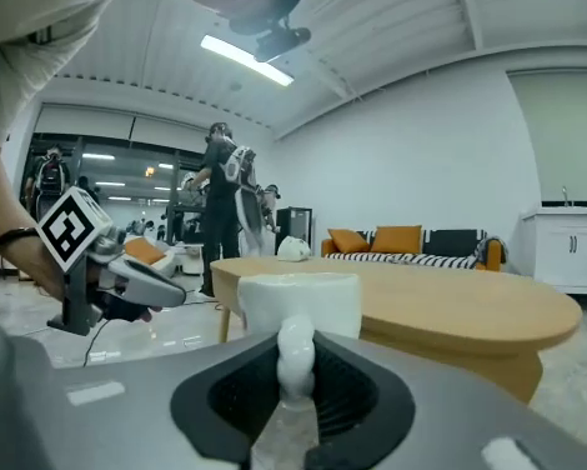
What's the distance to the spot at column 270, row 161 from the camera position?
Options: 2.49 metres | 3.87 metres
3.87 metres
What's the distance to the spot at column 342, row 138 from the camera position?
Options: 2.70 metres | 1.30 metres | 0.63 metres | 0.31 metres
2.70 metres
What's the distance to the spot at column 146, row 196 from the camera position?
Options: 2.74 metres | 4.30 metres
2.74 metres
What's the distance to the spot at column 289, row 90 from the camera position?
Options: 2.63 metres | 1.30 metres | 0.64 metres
2.63 metres
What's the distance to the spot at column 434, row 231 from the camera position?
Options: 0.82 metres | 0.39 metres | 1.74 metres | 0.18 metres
1.74 metres
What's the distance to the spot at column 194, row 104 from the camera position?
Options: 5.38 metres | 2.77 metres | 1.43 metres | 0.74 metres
2.77 metres
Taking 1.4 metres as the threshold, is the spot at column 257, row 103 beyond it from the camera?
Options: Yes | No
Yes
